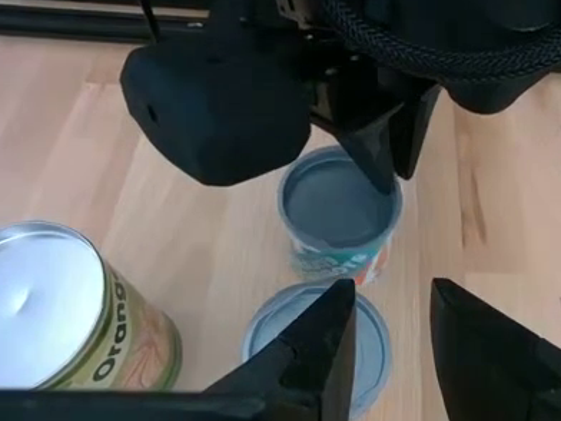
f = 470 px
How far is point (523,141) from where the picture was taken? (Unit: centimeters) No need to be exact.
37 cm
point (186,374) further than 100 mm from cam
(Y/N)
Y
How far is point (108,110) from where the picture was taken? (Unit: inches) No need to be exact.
17 in
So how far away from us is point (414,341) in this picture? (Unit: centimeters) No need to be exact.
25 cm
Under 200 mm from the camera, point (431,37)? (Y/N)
Y
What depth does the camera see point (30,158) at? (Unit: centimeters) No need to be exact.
40 cm
